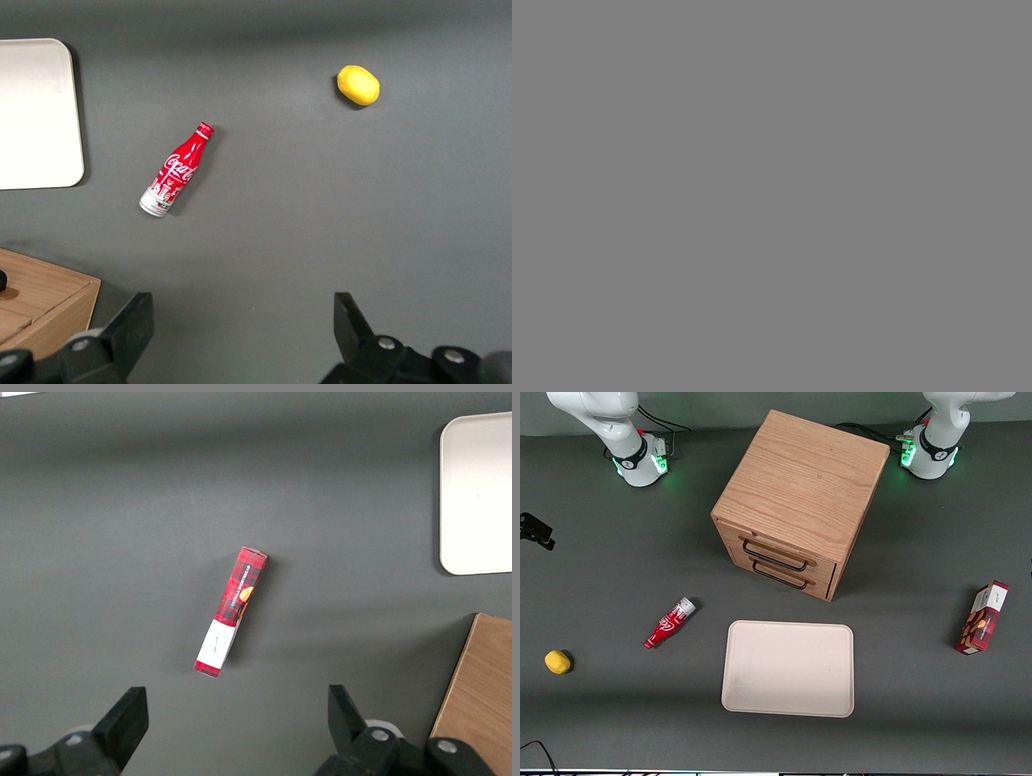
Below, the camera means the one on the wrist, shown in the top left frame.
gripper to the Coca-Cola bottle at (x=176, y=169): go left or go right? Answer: The answer is left.
